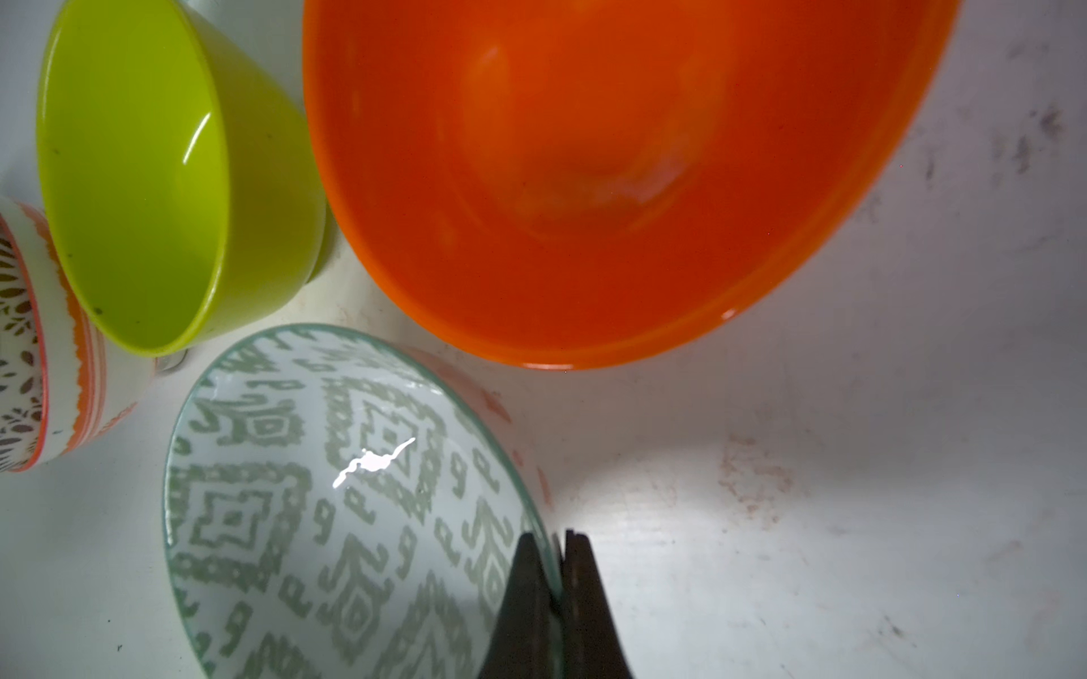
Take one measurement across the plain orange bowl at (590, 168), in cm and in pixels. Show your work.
Physical size ≈ 10.1 cm
Edges: (325, 184), (869, 184)
Size in pixels = 869 - 325 = 544 px
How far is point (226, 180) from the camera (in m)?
0.105
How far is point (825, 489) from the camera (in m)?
0.107
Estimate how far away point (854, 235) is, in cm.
9.8
